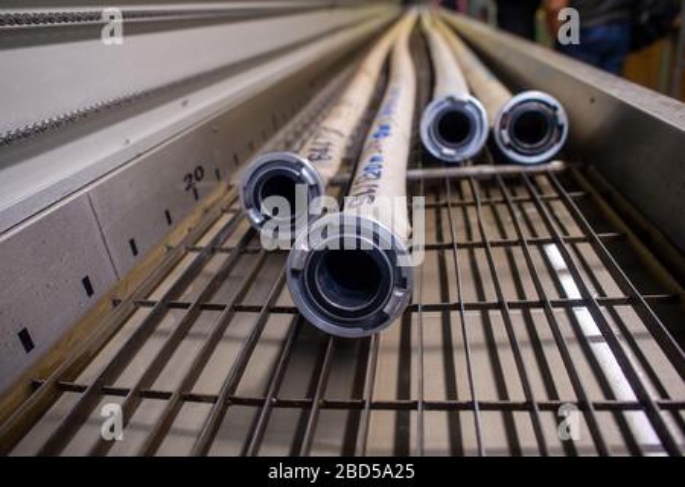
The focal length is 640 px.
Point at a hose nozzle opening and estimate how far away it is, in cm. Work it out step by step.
Location: (349, 276)
Endpoints: (299, 238), (401, 312)
Apparent size = √((401 − 299)² + (312 − 238)²) = 126 px
Real size ≈ 9.8 cm
Depth = focal length × real size ÷ apparent size = 640 × 9.8 ÷ 126 = 49.8 cm
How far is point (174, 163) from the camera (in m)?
0.756
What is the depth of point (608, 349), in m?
0.507
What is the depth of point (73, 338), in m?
0.559
